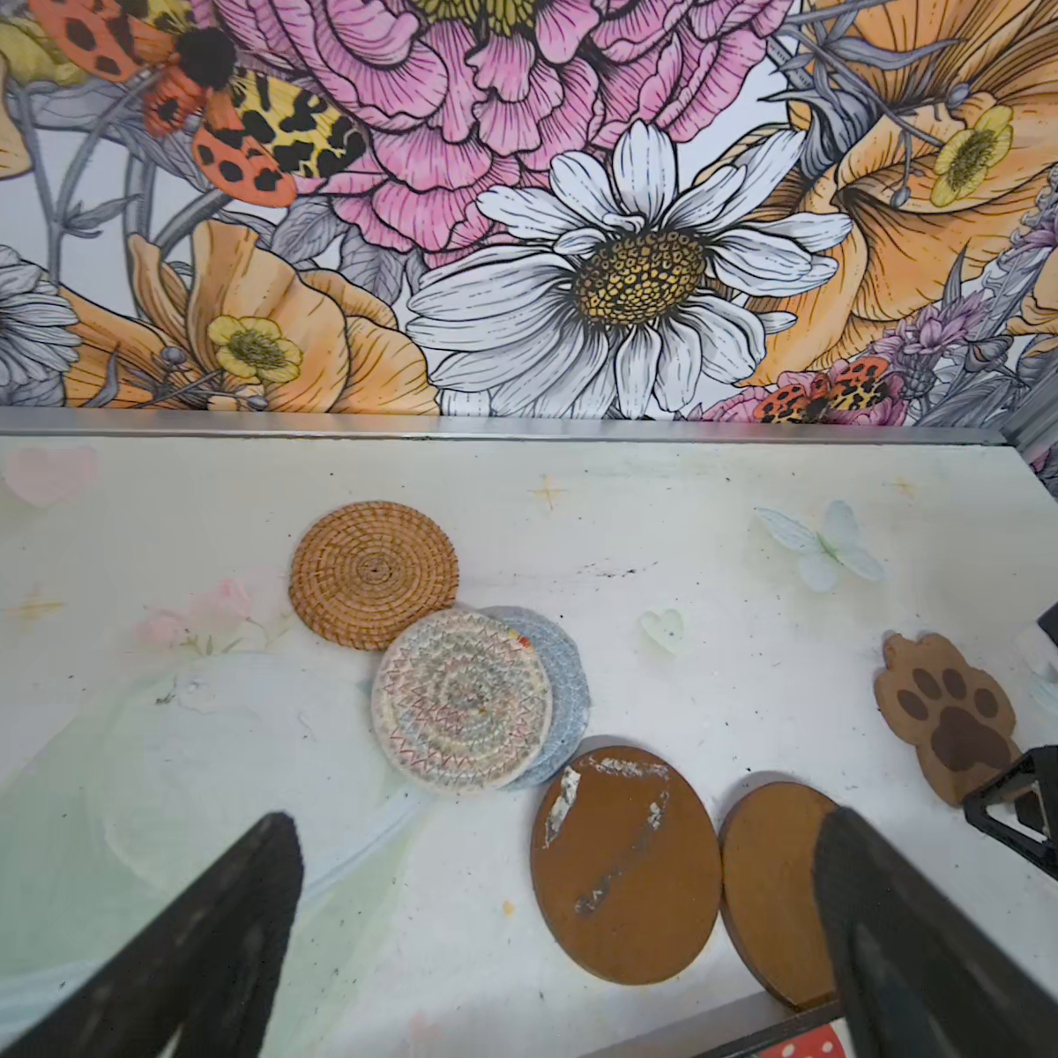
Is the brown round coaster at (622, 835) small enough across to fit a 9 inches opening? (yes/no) Yes.
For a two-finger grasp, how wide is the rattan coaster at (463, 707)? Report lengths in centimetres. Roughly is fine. 11 centimetres.
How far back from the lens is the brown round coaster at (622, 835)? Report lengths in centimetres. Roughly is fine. 34 centimetres.
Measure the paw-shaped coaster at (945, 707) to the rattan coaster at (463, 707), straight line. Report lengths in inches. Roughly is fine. 14 inches.
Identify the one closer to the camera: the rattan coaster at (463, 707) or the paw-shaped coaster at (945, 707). The rattan coaster.
